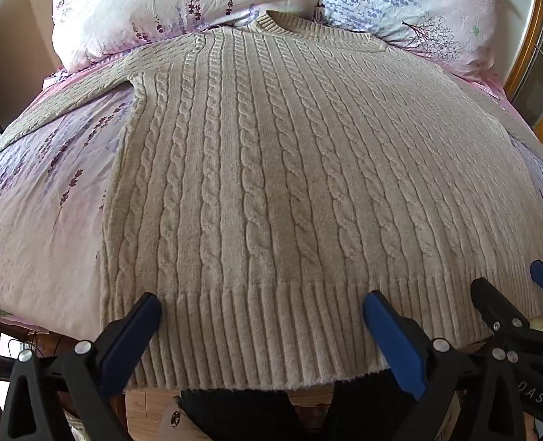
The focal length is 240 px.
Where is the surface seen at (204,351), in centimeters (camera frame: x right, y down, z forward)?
(-3.0, 5.9, 9.6)

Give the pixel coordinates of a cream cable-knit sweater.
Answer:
(264,176)

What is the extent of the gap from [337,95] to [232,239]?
17.1cm

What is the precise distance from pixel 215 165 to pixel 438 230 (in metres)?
0.148

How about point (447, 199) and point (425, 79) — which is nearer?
point (447, 199)

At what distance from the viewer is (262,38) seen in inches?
11.17

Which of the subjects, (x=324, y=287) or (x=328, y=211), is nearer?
(x=324, y=287)

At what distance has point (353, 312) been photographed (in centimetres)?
10.7

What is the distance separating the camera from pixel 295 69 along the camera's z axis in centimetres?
22.7

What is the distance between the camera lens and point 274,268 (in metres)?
0.113

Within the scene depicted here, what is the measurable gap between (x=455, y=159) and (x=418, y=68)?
235mm

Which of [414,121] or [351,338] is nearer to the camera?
[351,338]

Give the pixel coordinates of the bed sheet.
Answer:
[39, 207]

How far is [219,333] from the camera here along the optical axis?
0.100 m

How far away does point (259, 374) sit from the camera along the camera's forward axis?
91mm

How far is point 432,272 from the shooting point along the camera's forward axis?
4.58 inches

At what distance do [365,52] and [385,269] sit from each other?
344 millimetres

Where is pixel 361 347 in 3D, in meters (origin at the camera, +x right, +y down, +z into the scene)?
(0.044, 0.060, 0.100)

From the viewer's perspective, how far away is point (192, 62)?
0.231m
